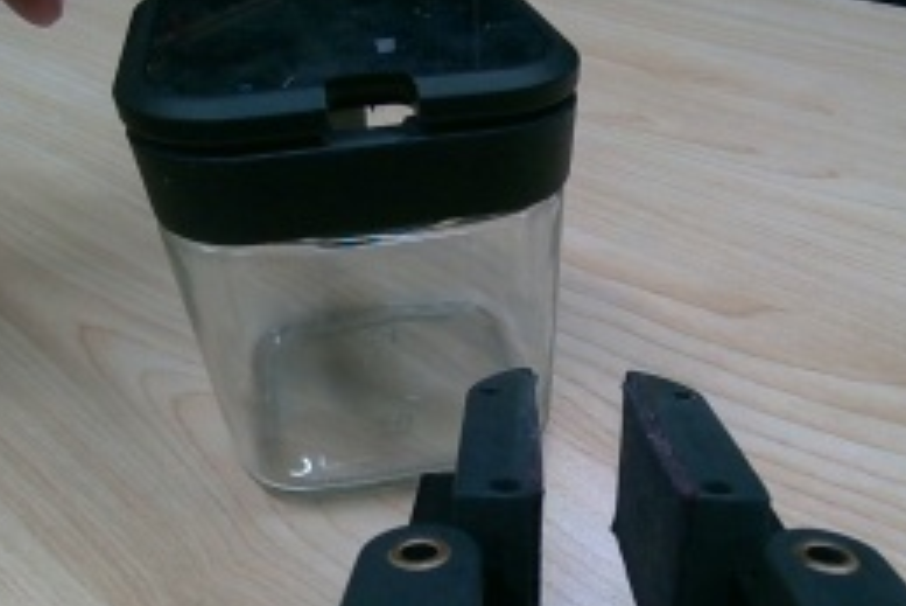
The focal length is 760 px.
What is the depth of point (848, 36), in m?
0.399
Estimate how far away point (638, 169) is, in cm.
28.5
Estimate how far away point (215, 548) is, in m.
0.158
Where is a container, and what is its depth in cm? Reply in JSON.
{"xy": [351, 120], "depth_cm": 12.3}
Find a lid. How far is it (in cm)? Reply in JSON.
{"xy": [253, 64], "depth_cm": 12.3}
